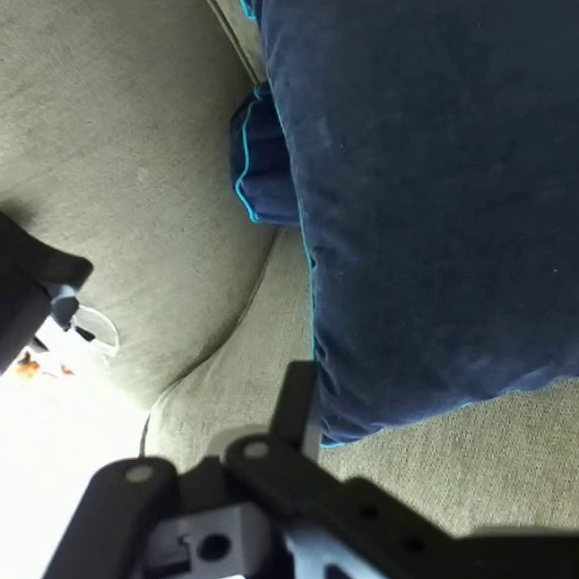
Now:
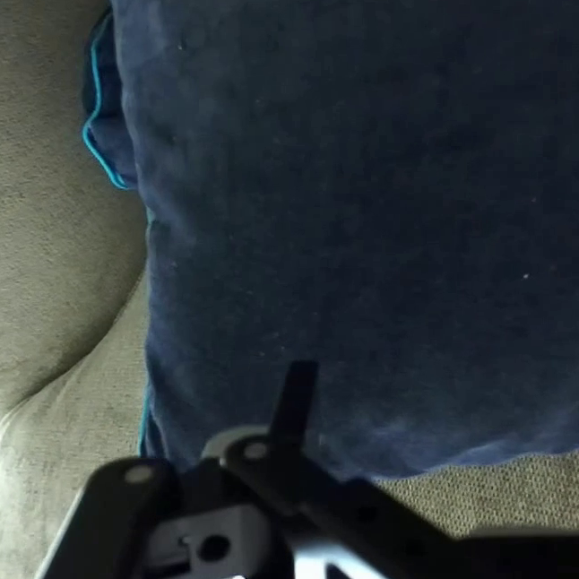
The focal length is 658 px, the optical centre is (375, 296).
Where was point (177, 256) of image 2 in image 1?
[342, 268]
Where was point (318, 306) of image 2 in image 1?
[436, 293]
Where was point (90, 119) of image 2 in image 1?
[240, 177]
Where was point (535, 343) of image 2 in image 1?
[562, 308]
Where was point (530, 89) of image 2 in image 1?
[552, 169]
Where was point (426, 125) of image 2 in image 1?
[495, 190]
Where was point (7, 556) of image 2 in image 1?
hidden
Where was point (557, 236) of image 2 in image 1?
[571, 248]
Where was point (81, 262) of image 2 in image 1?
[218, 276]
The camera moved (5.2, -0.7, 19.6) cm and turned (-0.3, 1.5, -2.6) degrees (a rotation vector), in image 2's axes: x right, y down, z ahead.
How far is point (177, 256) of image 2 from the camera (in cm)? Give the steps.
Match in image 1: (342, 268)
Lens distortion: small
With the camera's turn undone = (342, 268) rotated by (0.3, -1.5, 2.6) degrees = (326, 263)
Disparity in x = 326 - 177 = 149 px
Pixels from centre = 326 - 375 = -49 px
Depth = (focal length * move right - pixels from centre * move ahead) / disparity = (658 * 5.2 - (-49) * 19.6) / 149 = (3421.6 - (-960.4)) / 149 = 4382 / 149 = 29.4 cm
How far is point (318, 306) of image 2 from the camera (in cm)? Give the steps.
Match in image 1: (436, 293)
Lens distortion: small
With the camera's turn undone = (436, 293) rotated by (0.3, -1.5, 2.6) degrees = (419, 292)
Disparity in x = 419 - 318 = 101 px
Pixels from centre = 419 - 375 = 44 px
Depth = (focal length * move right - pixels from centre * move ahead) / disparity = (658 * 5.2 - 44 * 19.6) / 101 = (3421.6 - 862.4) / 101 = 2559.2 / 101 = 25.3 cm
